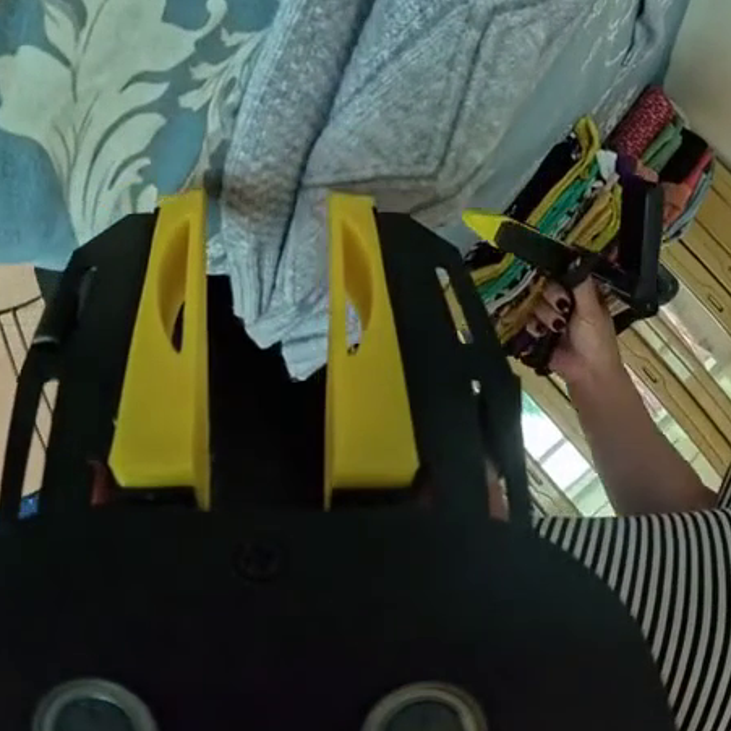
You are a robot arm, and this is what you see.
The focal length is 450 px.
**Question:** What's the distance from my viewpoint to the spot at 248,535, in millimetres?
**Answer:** 58

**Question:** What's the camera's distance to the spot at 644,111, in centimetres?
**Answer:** 107.4

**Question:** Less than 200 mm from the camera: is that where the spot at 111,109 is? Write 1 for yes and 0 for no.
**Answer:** 1

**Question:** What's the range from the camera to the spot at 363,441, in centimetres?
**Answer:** 7.6

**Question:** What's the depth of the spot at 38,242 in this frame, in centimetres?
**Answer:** 12.8

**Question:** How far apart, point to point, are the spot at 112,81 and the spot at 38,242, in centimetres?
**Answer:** 6.7

